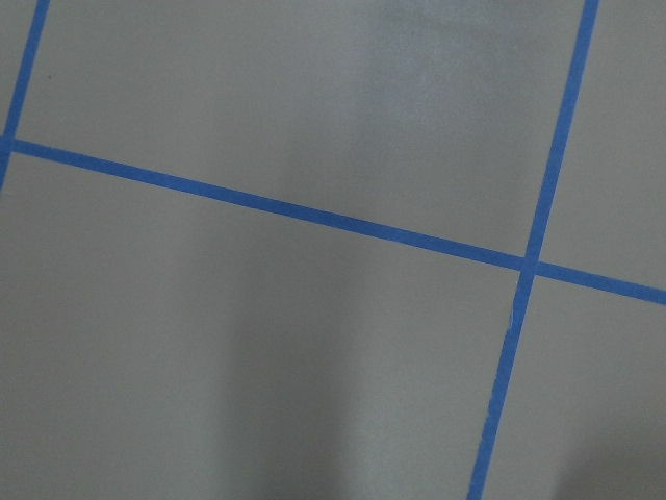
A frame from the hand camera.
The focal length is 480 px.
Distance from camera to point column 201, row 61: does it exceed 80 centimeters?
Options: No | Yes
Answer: No
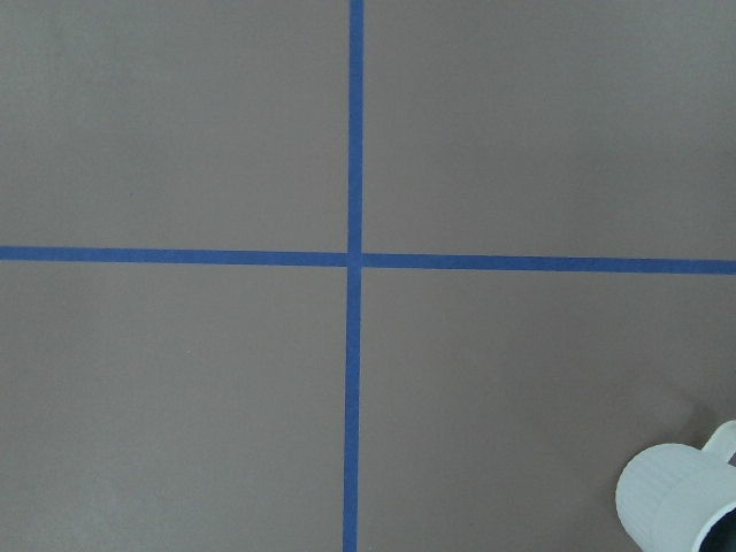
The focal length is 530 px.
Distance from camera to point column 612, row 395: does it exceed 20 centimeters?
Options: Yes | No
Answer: Yes
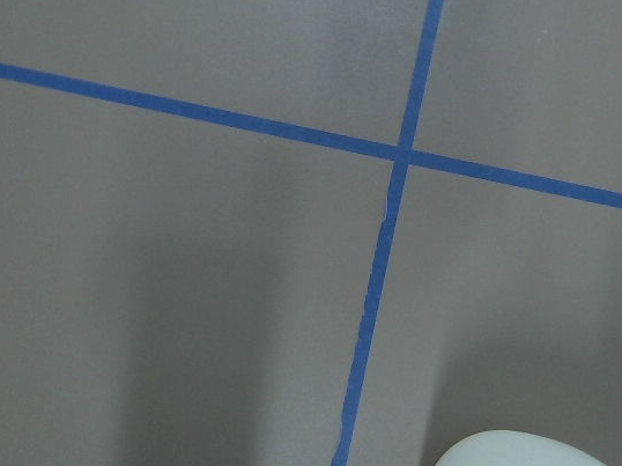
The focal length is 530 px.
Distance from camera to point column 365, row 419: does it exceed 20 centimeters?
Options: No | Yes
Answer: Yes
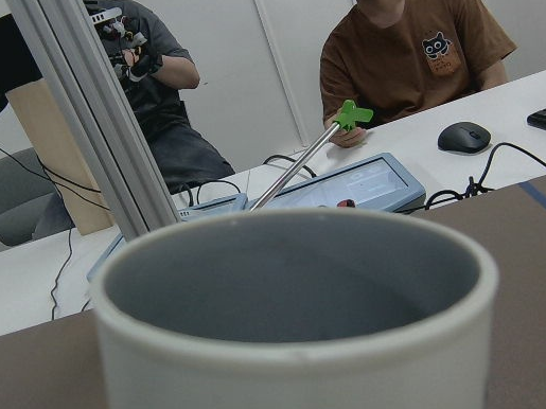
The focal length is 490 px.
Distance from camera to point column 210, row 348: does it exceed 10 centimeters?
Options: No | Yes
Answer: No
